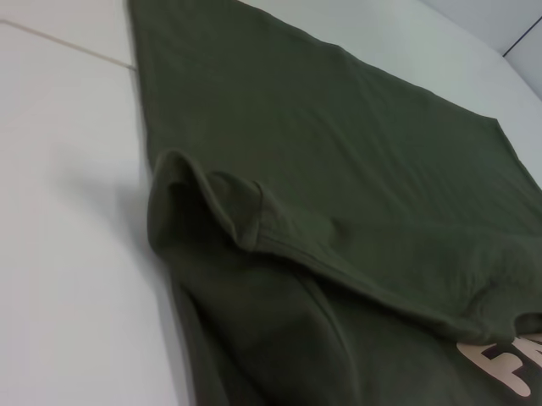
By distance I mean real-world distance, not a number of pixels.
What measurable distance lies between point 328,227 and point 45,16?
0.212 meters

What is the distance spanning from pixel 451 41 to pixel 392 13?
0.178 m

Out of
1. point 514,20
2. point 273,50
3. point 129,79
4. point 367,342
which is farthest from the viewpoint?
point 514,20

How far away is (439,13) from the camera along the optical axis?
40.43 inches

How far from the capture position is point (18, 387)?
167 millimetres

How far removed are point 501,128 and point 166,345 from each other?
60.7 cm

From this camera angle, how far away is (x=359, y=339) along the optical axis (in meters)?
0.270

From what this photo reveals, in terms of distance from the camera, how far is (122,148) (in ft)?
0.884

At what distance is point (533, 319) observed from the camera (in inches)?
15.44

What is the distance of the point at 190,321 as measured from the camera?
0.220m

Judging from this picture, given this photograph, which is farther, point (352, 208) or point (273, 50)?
point (273, 50)

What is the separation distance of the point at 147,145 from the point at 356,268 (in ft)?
0.464

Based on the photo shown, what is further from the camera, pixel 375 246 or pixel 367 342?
pixel 375 246

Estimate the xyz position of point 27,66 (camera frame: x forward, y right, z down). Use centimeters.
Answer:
(27.1, -12.3, -7.3)

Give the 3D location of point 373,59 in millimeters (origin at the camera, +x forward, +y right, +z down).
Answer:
(605, 127, -171)

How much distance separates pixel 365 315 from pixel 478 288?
13.5 cm

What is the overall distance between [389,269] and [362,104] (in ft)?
0.680

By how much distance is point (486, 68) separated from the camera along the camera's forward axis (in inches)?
37.23

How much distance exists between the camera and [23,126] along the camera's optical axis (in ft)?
0.793

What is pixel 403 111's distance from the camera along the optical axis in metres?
0.537

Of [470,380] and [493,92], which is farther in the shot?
[493,92]

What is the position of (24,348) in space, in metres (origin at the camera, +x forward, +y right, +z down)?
(0.176, -0.081, 0.048)

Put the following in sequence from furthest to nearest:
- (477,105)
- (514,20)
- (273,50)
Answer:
1. (514,20)
2. (477,105)
3. (273,50)
